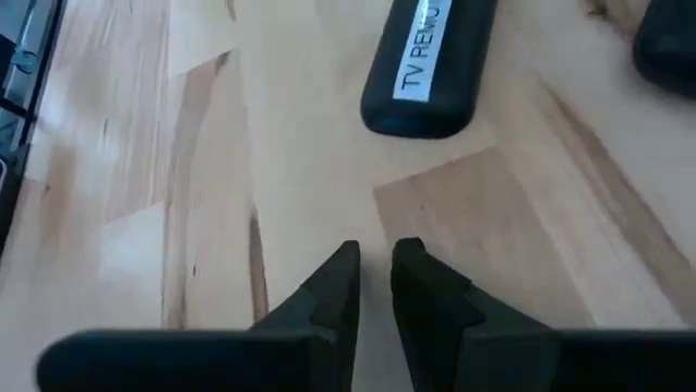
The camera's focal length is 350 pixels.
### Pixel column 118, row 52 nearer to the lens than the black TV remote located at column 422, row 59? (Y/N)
N.

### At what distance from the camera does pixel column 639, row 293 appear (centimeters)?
Around 8.7 cm.

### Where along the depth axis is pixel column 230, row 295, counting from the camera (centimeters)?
Around 11.9 cm.

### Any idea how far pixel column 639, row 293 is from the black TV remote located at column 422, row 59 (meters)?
Around 0.091 m.

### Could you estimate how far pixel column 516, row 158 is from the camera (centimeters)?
Around 10.9 cm.

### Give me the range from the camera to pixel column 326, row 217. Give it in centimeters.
Around 12.0 cm.

